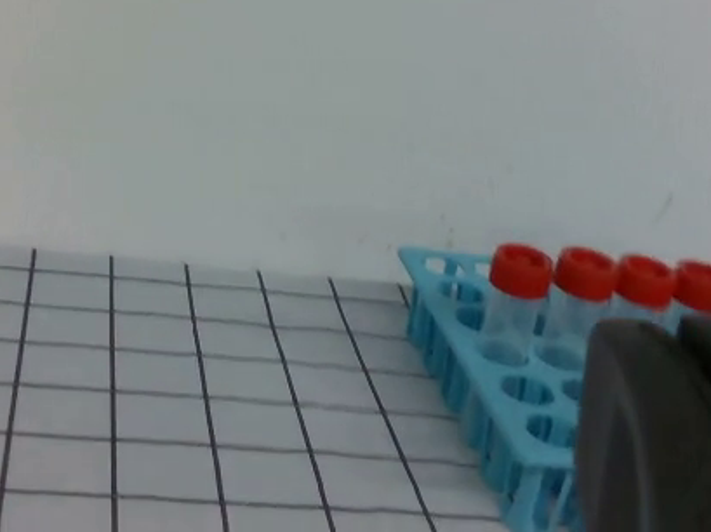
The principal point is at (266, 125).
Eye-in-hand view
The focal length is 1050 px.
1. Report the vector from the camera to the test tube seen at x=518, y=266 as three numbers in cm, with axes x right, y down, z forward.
(11.8, 6.7, 49.7)
